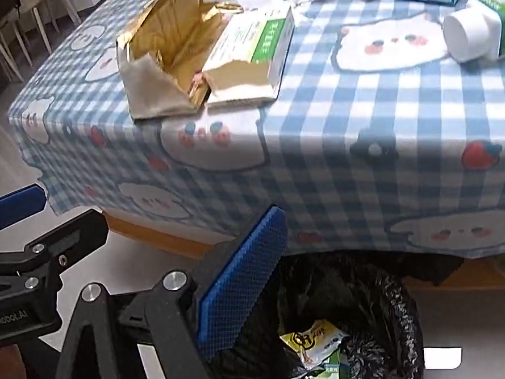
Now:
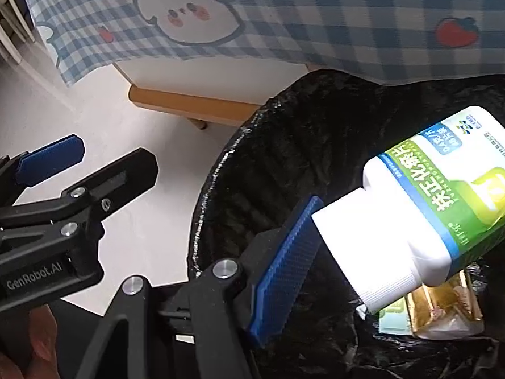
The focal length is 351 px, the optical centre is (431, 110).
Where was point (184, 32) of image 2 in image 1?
[153, 209]
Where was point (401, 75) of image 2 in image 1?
[288, 251]
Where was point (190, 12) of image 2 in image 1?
[157, 202]
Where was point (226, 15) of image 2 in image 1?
[181, 210]
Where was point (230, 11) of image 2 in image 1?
[183, 209]
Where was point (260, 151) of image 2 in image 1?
hidden
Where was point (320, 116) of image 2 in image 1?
hidden
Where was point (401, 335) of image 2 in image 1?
out of view
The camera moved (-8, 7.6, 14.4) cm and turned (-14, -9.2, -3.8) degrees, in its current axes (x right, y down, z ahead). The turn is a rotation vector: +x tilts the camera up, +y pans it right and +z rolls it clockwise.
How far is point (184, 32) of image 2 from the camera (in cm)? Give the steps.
Same point in image 1: (153, 209)
Lens distortion: too large to triangulate
Estimated depth ≈ 22.5 cm
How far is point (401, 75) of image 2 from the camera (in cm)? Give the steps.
Same point in image 1: (288, 251)
Lens distortion: too large to triangulate
Estimated depth ≈ 22.3 cm
